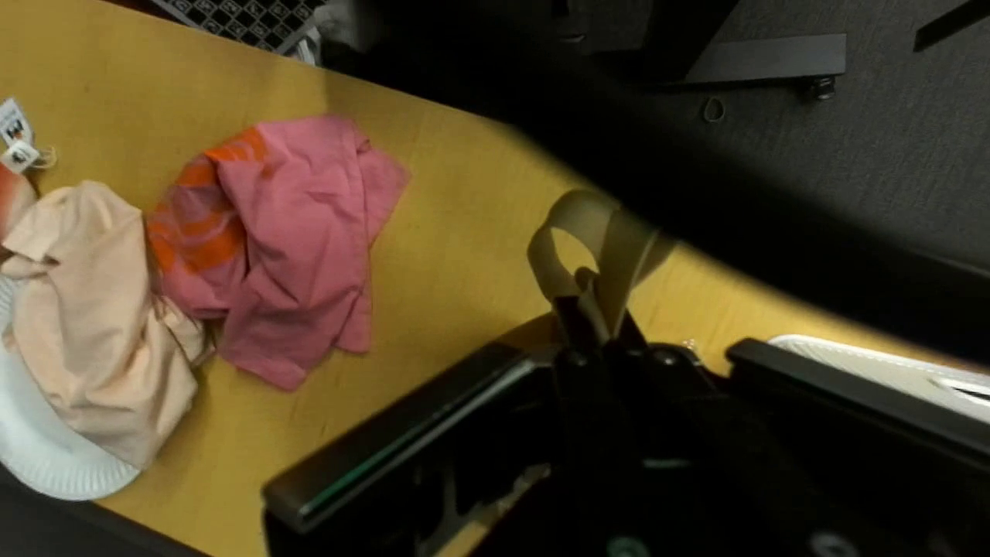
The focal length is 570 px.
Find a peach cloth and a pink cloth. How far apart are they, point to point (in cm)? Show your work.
Peach cloth: pixel (108, 343), depth ≈ 44.0 cm
Pink cloth: pixel (269, 217), depth ≈ 41.9 cm
Gap across the image ≈ 16.3 cm
Depth gap = 44.0 − 41.9 = 2.1 cm
Straight-line distance = √(gap across the image² + depth gap²) = √(16.3² + 2.1²) = 16.4 cm
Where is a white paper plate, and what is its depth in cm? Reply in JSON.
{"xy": [59, 465], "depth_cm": 54.8}
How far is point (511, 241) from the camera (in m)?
0.446
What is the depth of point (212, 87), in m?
0.476
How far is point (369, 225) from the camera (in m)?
0.461
